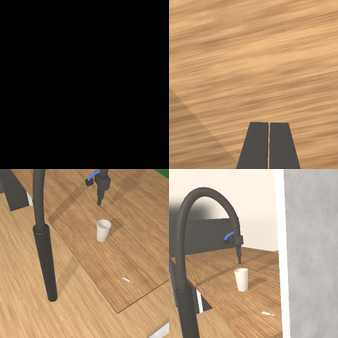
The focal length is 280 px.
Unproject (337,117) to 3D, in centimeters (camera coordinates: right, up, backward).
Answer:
(7.5, -3.0, -24.4)

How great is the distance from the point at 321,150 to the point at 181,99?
13.7cm

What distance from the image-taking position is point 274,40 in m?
0.231

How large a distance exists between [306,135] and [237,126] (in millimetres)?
64

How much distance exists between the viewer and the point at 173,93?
0.826 ft

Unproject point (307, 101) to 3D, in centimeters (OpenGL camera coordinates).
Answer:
(4.8, -1.5, -24.3)

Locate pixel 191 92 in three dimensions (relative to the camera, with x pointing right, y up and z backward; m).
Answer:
(-0.056, -0.007, -0.250)

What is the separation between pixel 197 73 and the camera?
244 millimetres

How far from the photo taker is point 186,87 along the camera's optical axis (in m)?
0.249

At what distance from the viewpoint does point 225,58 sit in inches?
9.39

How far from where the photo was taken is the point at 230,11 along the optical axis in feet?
0.746

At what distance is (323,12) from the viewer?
0.726ft

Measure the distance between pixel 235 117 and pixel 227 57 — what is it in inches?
2.19

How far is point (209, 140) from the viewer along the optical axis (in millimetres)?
262

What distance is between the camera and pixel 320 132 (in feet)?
0.819

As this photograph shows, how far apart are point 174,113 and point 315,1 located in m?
0.158
